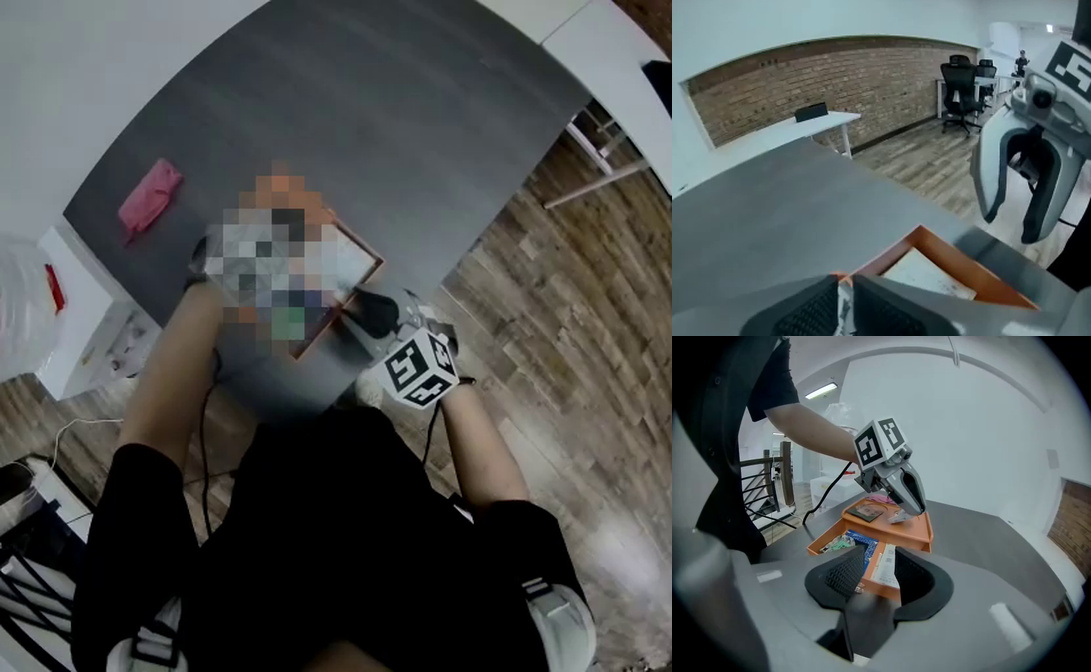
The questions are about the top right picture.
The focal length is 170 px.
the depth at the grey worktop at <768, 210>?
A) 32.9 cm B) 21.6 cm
A)
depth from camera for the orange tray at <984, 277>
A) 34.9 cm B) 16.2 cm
B)
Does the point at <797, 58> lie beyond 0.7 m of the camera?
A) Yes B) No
A)
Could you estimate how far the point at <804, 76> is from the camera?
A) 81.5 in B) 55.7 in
B)
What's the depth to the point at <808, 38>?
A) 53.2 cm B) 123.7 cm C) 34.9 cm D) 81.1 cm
B)
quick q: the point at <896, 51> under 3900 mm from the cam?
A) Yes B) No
A)
